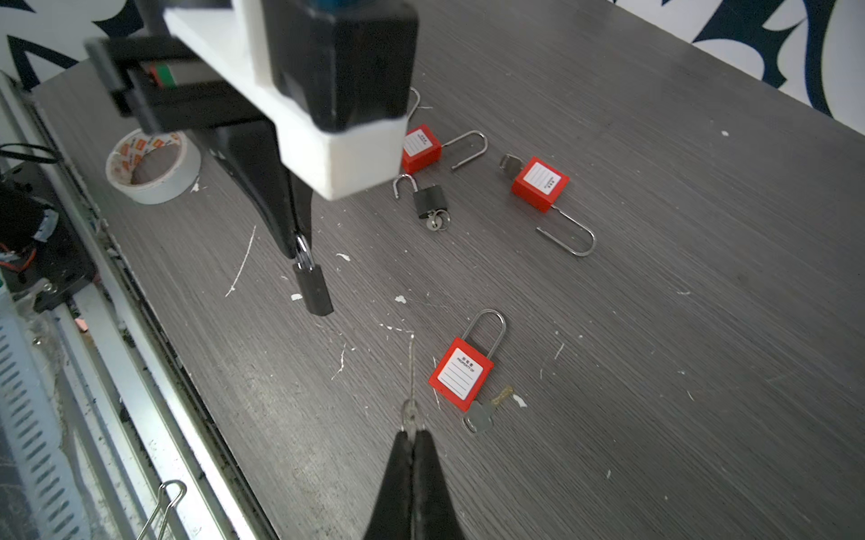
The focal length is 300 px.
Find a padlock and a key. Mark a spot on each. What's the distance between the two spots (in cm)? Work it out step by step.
Padlock: at (464, 368), depth ~ 25.7 cm
Key: at (479, 417), depth ~ 25.9 cm
Offset in the image plane ~ 4.2 cm
Depth offset = 25.9 - 25.7 = 0.2 cm
Straight-line distance = sqrt(offset in the image plane**2 + depth offset**2) = sqrt(4.2**2 + 0.2**2) = 4.2 cm
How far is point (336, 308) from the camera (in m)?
0.30
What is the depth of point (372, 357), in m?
0.28
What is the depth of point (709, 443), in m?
0.25
